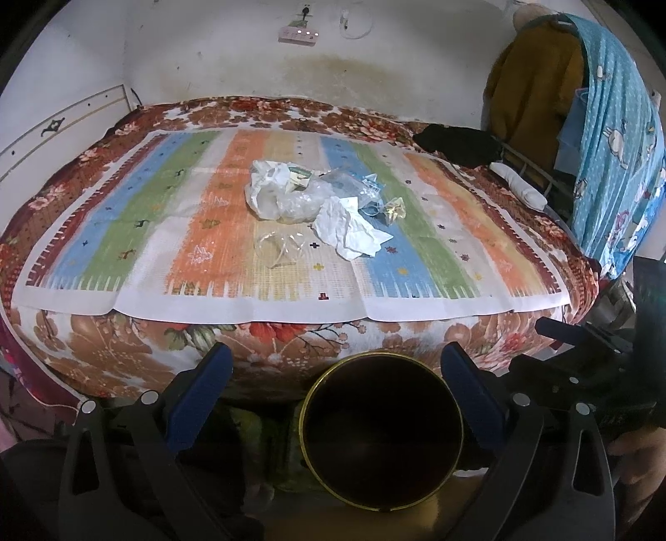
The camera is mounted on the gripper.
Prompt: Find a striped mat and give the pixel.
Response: (x=137, y=233)

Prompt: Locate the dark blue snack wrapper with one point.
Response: No dark blue snack wrapper in view.

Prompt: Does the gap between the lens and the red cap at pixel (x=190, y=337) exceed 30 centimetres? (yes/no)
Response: Can't see any red cap.

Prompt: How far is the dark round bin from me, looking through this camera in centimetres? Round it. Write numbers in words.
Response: Forty-eight centimetres.

